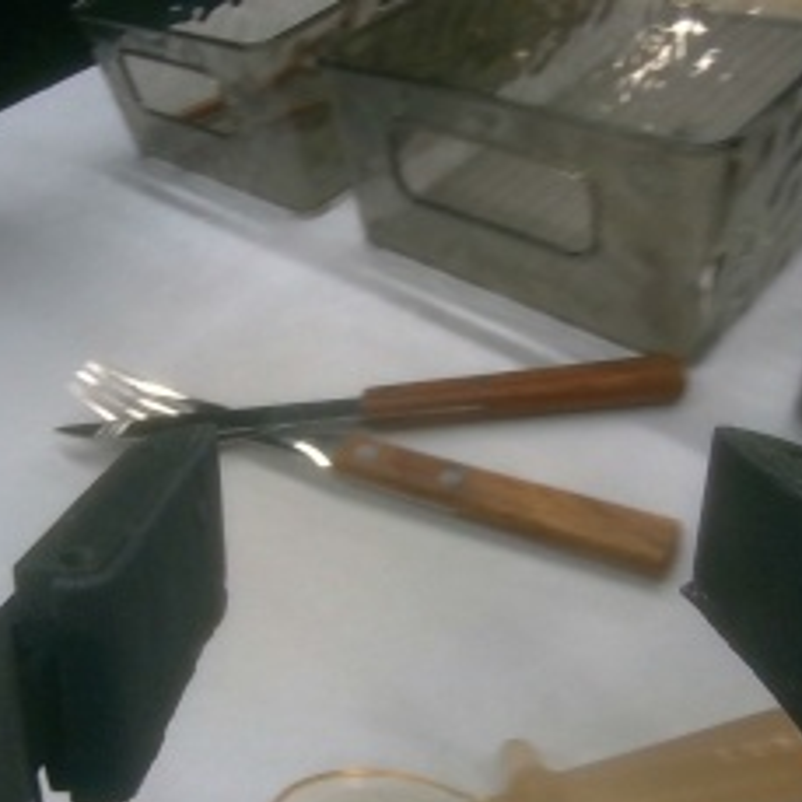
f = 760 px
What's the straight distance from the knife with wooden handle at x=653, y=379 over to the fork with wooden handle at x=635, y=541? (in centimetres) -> 5.8
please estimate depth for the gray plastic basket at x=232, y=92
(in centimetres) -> 31.4
